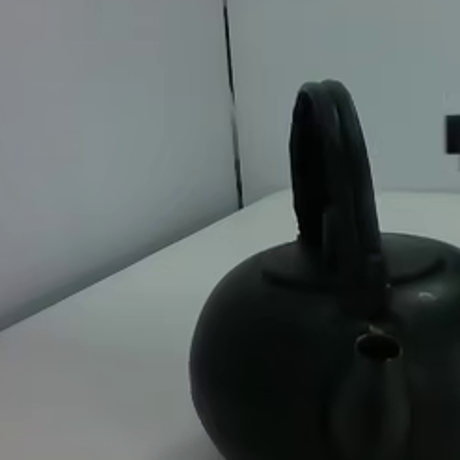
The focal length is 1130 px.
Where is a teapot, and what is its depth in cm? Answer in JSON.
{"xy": [362, 388], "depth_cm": 37.7}
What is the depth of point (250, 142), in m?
0.964
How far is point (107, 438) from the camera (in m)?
0.510
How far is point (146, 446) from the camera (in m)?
0.497
